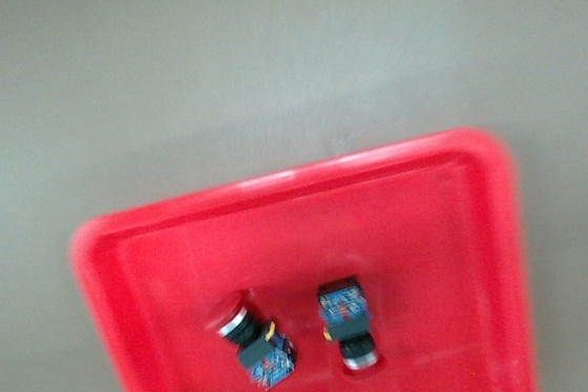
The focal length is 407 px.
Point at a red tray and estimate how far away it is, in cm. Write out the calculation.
Pixel: (437, 236)
Opposite edges: (120, 375), (526, 276)
Apparent span = √((526 − 120)² + (375 − 276)²) = 418 px
Physical span ≈ 33.6 cm
Distance = focal length × physical span / apparent span = 407 × 33.6 / 418 = 32.7 cm
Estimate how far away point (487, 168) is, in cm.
29.0
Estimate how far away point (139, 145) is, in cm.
32.5
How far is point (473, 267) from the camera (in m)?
0.331
